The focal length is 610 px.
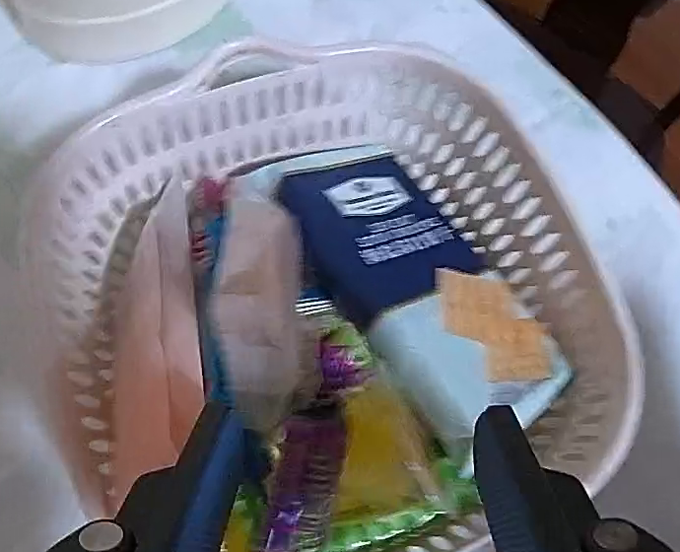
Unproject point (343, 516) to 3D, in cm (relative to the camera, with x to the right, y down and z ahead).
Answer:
(0.1, 6.3, 15.1)

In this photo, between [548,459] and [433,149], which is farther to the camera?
[433,149]

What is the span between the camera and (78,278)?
175mm

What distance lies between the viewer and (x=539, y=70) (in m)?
0.302

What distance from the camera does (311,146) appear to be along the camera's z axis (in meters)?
0.218

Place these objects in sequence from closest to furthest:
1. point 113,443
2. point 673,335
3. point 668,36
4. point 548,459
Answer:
point 113,443 < point 548,459 < point 673,335 < point 668,36

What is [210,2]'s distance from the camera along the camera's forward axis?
0.912ft

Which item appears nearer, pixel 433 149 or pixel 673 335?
pixel 433 149

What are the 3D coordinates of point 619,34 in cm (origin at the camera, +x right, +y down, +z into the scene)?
(36.1, -31.4, 68.4)

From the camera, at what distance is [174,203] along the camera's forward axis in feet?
0.615

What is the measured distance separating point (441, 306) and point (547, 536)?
0.108m

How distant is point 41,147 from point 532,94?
24.3 centimetres

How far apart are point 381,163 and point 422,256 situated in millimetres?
46

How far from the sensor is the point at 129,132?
182mm

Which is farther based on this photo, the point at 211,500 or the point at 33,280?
the point at 33,280

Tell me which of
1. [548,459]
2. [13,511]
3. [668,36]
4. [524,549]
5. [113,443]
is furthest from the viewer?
[668,36]

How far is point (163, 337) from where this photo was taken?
153 millimetres

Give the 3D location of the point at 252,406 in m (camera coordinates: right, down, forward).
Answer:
(-0.021, 0.031, 0.140)

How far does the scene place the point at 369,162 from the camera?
220 millimetres

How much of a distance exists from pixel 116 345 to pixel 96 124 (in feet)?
0.226

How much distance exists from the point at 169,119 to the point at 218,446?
12.2 centimetres

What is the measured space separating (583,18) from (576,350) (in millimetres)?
668

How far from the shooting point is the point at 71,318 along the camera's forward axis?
0.538 feet
